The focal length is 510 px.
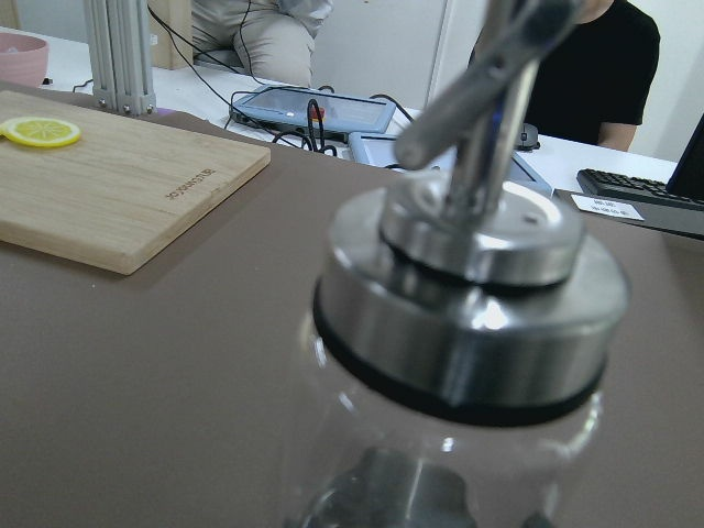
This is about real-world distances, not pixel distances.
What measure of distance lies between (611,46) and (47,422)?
55.86 inches

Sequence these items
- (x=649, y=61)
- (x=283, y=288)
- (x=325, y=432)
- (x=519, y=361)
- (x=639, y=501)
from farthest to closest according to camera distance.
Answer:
(x=649, y=61) > (x=283, y=288) > (x=639, y=501) > (x=325, y=432) > (x=519, y=361)

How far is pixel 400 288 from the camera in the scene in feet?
0.239

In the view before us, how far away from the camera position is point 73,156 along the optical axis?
451 mm

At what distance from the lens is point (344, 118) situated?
977 millimetres

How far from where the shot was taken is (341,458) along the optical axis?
9.9cm

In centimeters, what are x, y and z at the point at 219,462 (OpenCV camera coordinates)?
(-6.1, 9.1, 23.1)

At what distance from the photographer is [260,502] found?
0.712ft

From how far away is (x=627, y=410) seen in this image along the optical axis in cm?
29.2

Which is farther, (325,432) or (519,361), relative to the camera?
(325,432)

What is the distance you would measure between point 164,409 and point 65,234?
16.5 centimetres

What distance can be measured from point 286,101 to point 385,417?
1024 mm

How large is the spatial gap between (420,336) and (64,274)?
0.330 meters

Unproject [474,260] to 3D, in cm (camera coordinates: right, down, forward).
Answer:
(1.7, 0.0, 7.2)

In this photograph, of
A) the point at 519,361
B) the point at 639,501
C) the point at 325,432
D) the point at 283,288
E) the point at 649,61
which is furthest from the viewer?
the point at 649,61

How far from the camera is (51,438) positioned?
0.230m

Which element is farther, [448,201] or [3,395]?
[3,395]

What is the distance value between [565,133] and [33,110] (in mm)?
1231

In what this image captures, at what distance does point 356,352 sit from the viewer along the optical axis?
7.9 centimetres

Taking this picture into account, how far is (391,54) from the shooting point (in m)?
2.348

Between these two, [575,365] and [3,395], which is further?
[3,395]

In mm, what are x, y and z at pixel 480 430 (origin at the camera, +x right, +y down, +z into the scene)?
(20, 26, 79)

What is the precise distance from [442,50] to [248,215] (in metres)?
2.108
